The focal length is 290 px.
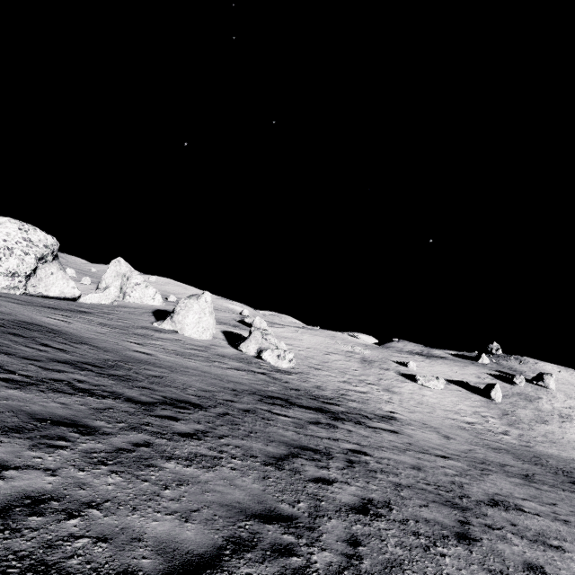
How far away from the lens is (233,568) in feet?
10.7

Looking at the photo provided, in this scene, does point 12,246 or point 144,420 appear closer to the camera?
point 144,420

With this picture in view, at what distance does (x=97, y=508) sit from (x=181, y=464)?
1890 mm

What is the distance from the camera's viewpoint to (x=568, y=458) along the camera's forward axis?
23391 millimetres

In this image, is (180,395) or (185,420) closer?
(185,420)

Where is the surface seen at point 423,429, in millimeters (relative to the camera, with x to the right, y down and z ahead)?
(9040, 9398, 19094)

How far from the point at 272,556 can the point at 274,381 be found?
16058mm

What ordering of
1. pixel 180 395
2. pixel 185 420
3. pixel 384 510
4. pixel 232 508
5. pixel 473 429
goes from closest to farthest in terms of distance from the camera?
1. pixel 232 508
2. pixel 384 510
3. pixel 185 420
4. pixel 180 395
5. pixel 473 429

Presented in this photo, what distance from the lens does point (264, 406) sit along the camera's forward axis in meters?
12.2

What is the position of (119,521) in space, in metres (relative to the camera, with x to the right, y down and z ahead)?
(-2.01, 2.80, 3.44)

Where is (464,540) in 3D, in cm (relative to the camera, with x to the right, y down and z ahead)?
(351, 502, 571)

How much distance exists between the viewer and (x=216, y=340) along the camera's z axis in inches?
1177

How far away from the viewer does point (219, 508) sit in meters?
4.30

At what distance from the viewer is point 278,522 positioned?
4426 mm

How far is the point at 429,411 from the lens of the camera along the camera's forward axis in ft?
92.0

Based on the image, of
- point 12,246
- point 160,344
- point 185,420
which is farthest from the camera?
point 12,246

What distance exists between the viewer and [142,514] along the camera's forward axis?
3.68m

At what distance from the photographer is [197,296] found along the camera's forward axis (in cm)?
2928

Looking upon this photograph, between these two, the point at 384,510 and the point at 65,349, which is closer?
the point at 384,510

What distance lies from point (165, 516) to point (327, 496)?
134 inches

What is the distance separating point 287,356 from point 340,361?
13.8 metres

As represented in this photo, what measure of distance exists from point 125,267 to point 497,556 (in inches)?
2222

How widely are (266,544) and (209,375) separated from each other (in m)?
11.9
